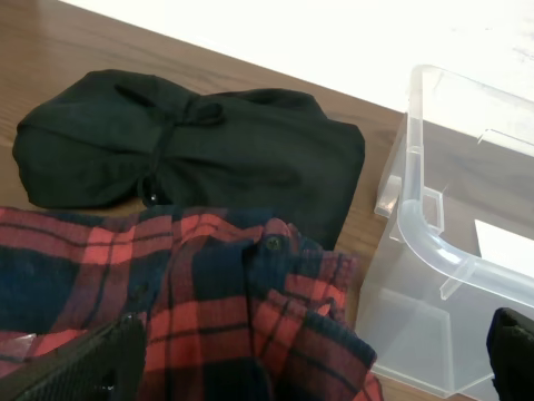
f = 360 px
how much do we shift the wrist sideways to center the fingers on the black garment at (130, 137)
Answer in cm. Left: 14.8 cm.
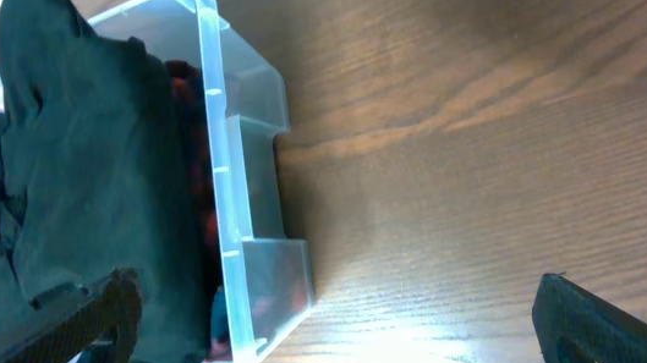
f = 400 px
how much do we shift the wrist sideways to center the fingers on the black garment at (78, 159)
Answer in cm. Left: 15.7 cm.
